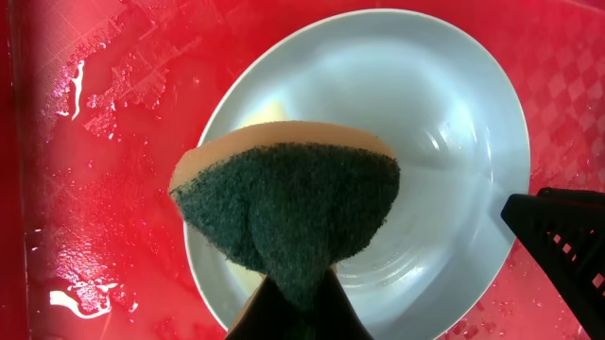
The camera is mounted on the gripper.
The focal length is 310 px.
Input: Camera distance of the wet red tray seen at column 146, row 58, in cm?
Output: Somewhere near 12.7 centimetres.
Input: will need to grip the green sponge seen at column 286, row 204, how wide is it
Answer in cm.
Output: Around 3.9 centimetres, I'd say.
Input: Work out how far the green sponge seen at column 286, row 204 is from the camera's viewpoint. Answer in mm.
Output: Somewhere near 73 millimetres.
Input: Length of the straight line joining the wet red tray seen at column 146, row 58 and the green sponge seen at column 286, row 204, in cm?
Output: I'd say 9.9 centimetres.
